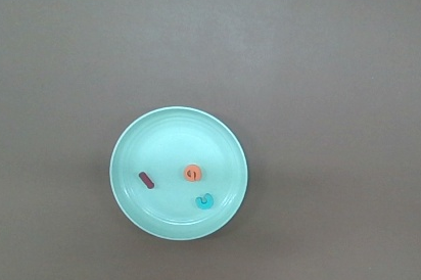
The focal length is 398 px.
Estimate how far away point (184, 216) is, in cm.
61.0
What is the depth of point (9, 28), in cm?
53.3
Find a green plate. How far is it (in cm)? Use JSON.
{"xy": [133, 216], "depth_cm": 58.6}
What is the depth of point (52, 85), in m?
0.555
